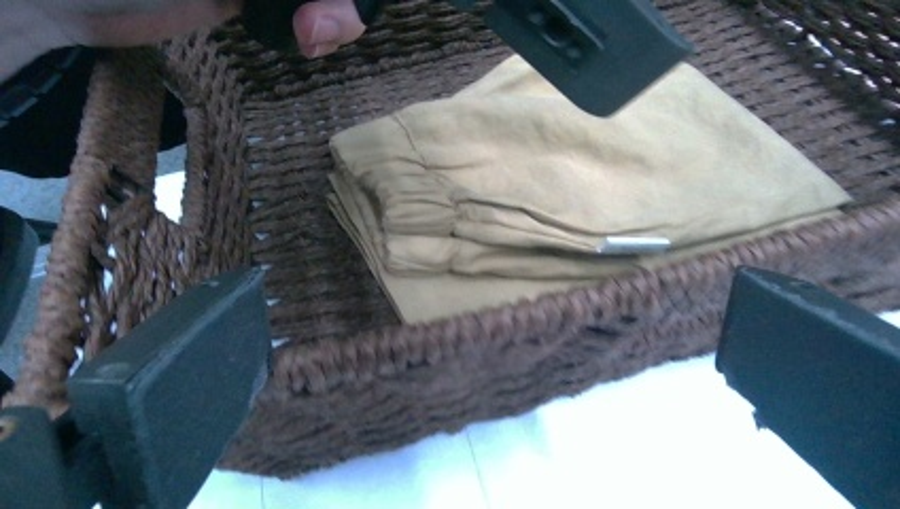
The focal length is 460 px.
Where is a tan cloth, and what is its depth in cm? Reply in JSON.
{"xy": [550, 181], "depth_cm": 24.0}
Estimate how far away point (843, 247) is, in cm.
11.9
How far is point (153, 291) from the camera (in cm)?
15.1
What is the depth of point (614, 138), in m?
0.249
